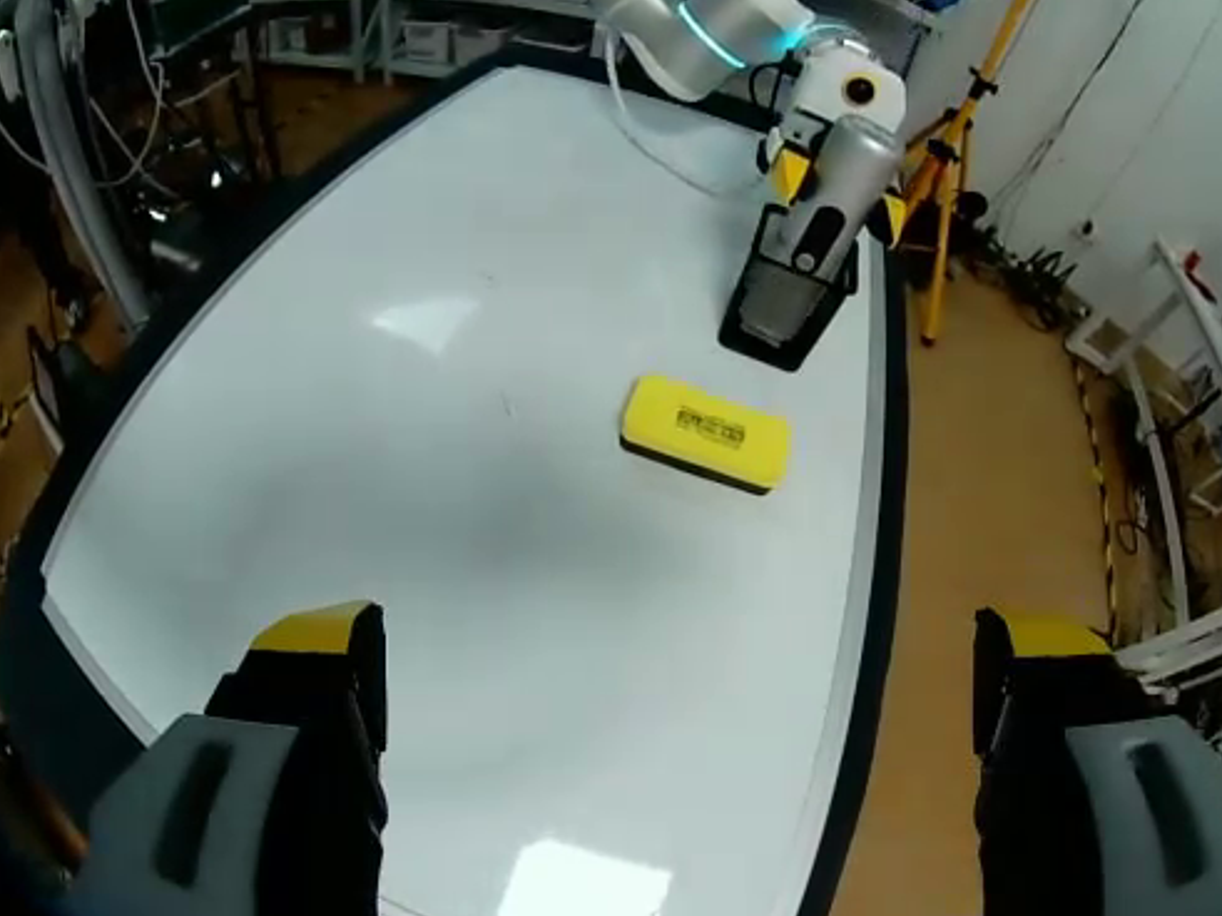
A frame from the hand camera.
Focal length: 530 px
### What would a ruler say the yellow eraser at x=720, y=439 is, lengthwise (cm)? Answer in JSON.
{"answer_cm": 11}

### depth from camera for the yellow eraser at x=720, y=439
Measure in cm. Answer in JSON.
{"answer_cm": 34}

